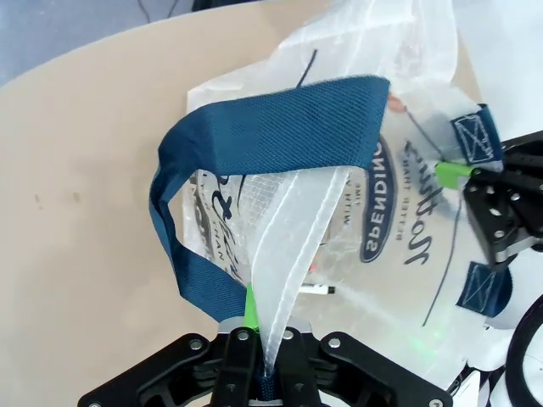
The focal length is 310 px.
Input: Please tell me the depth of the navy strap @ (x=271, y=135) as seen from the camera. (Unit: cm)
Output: 10.6 cm.
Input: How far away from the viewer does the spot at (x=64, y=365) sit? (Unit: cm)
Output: 32.8 cm.
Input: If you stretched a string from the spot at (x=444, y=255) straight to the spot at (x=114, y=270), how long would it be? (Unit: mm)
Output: 369 mm.
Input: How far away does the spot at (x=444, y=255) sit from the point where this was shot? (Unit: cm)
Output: 20.6 cm.
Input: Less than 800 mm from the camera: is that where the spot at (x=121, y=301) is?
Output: Yes.
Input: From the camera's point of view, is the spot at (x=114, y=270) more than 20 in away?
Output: No.
